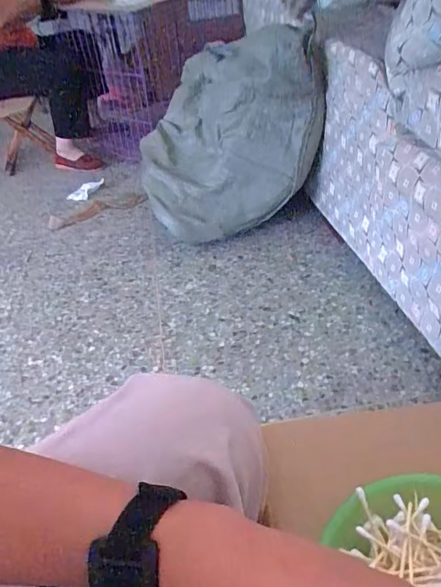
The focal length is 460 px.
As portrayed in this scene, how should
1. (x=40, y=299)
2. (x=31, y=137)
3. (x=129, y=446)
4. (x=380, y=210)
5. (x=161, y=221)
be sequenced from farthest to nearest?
(x=31, y=137) → (x=161, y=221) → (x=40, y=299) → (x=380, y=210) → (x=129, y=446)

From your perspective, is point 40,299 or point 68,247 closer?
point 40,299

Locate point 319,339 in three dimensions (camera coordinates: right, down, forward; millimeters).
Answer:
(243, 114, 1120)

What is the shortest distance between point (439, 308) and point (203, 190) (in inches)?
31.94

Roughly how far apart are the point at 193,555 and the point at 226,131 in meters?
1.310

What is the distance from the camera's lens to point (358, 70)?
42.23 inches

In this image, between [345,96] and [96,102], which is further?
[96,102]

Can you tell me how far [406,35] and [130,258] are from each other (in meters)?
1.018

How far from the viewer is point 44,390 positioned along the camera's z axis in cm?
108.9

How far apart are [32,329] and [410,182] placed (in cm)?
102.0

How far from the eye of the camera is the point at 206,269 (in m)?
1.409

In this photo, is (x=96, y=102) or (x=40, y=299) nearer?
(x=40, y=299)

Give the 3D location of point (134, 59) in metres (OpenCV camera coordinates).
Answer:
(-0.367, -1.001, 1.947)

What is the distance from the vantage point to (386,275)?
1.103 m

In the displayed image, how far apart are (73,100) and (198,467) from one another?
2.421 metres

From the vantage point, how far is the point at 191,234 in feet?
4.927

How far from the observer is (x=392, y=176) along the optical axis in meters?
0.968

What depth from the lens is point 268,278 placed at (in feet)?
4.392

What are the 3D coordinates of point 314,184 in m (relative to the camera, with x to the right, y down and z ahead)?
(0.291, -0.336, 1.403)

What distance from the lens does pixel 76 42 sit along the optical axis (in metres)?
2.075

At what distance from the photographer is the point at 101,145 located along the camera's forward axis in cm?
222.9

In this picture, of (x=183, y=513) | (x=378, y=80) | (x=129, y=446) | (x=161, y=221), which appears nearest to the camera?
(x=183, y=513)

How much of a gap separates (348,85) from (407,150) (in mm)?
291
